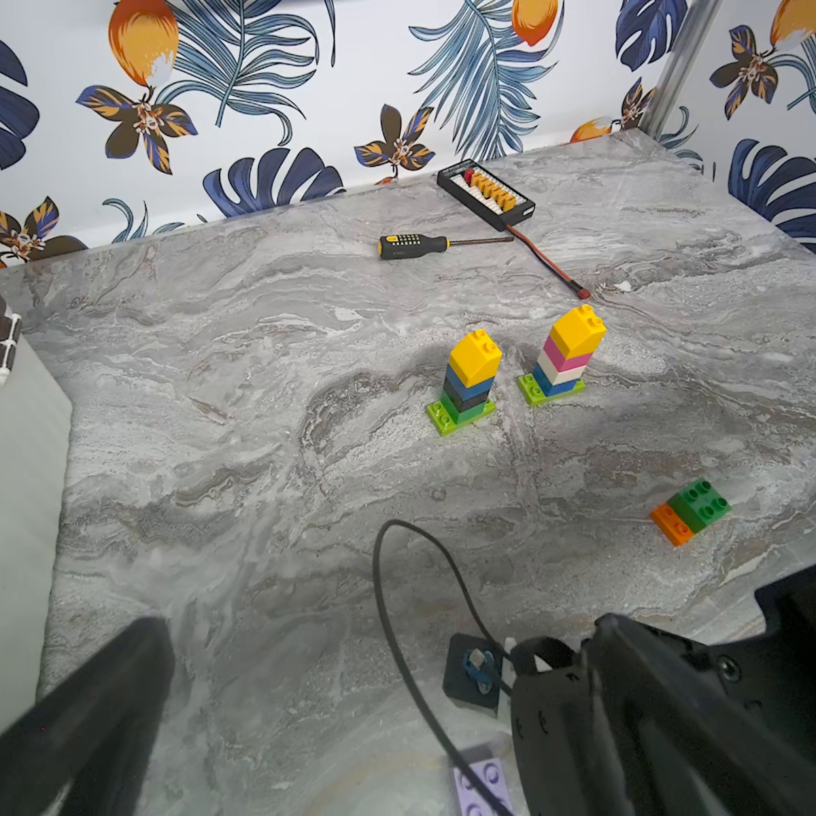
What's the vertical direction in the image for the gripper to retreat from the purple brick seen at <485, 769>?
up
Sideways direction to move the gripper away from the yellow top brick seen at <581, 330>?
left
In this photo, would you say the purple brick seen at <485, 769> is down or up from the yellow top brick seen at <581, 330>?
down
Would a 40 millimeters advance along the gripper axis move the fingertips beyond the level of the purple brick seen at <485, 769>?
no
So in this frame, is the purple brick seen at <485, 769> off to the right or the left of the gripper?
right
